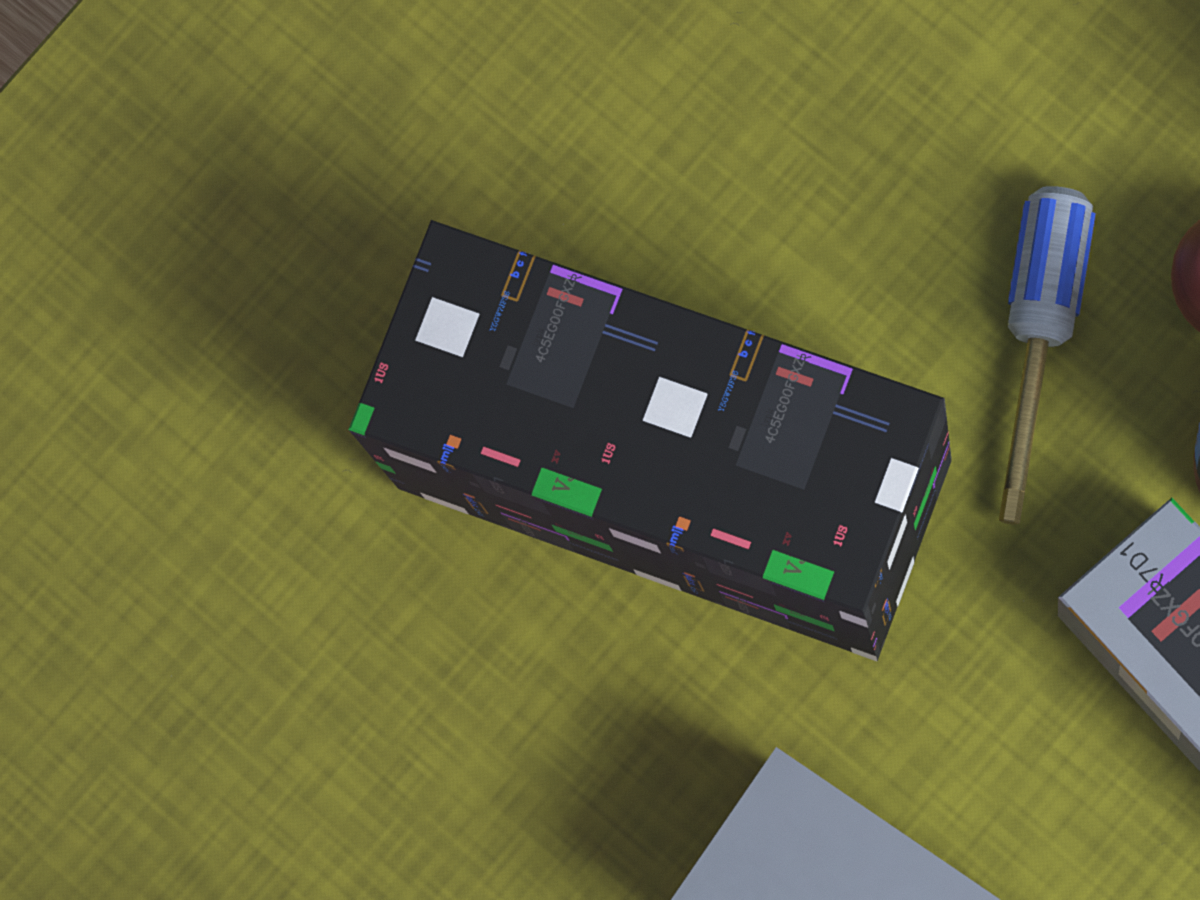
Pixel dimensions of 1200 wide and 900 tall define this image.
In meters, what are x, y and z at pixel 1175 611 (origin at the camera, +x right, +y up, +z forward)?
(0.170, -0.048, 1.183)

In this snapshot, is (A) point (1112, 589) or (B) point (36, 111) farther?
(B) point (36, 111)

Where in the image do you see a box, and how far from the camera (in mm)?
(655,439), 1152 mm

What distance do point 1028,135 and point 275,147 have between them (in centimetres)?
23.9

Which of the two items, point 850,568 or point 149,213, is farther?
point 149,213

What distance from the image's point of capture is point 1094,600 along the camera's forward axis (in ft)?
3.89

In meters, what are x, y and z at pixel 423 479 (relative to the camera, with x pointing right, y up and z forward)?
(-0.053, -0.009, 1.208)

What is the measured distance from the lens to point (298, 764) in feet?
4.07

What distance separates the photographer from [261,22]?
1289 millimetres

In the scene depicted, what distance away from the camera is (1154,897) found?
120.4cm

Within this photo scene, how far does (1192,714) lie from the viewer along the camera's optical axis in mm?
1176

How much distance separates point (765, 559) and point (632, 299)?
86 millimetres

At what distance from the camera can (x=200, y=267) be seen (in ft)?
4.18

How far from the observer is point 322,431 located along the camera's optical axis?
1260 mm

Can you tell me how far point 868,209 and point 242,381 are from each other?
205 millimetres

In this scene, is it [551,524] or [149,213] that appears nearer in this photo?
[551,524]

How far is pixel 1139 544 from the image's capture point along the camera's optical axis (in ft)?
3.90

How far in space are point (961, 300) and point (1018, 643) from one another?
0.11 m
